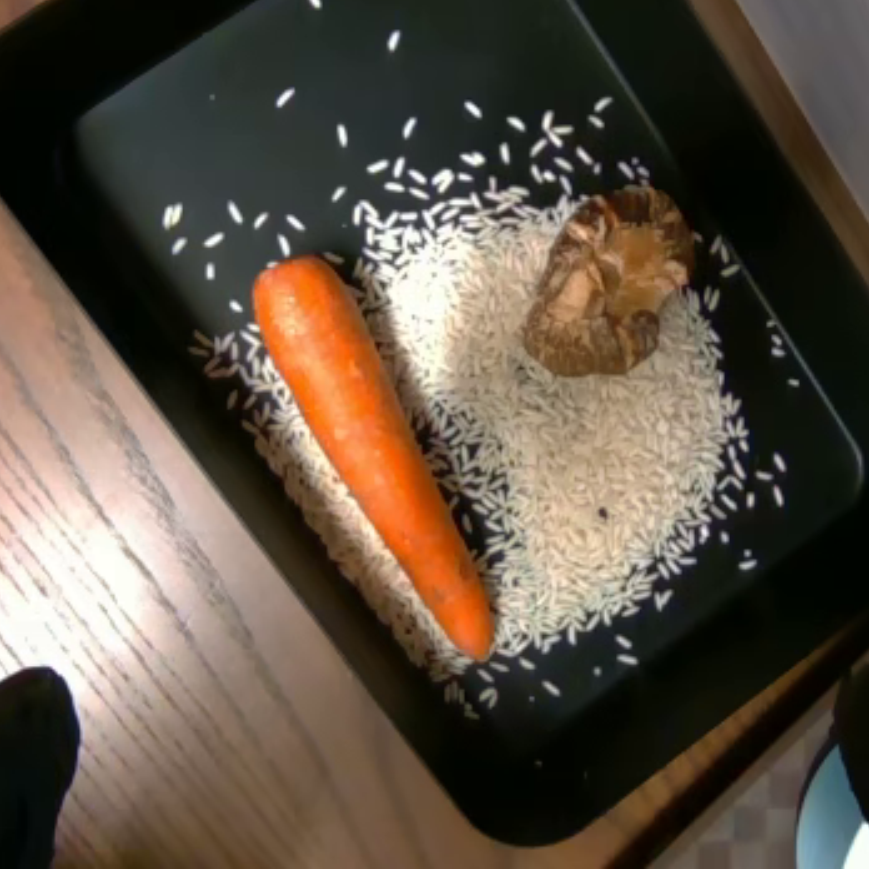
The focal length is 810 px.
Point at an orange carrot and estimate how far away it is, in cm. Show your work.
Position in the image: (308, 315)
Edge pixels: (281, 266), (476, 657)
Span in pixels = sqrt((476 - 281)^2 + (657 - 266)^2) = 437 px
Actual span ≈ 13.2 cm
Distance from the camera = focal length * actual span / span in pixels = 810 * 13.2 / 437 = 24.5 cm
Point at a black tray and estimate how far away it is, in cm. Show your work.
Position in the image: (108, 141)
Edge pixels: (218, 483), (744, 103)
Span in pixels = sqrt((744 - 218)^2 + (483 - 103)^2) = 649 px
Actual span ≈ 19.4 cm
Distance from the camera = focal length * actual span / span in pixels = 810 * 19.4 / 649 = 24.2 cm
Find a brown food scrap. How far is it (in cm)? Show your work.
Position in the image: (618, 268)
Edge pixels: (566, 375), (655, 191)
Span in pixels = sqrt((655 - 566)^2 + (375 - 191)^2) = 204 px
Actual span ≈ 6.2 cm
Distance from the camera = focal length * actual span / span in pixels = 810 * 6.2 / 204 = 24.6 cm
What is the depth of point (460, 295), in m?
0.258
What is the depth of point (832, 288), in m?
0.249
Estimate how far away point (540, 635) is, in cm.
27.0
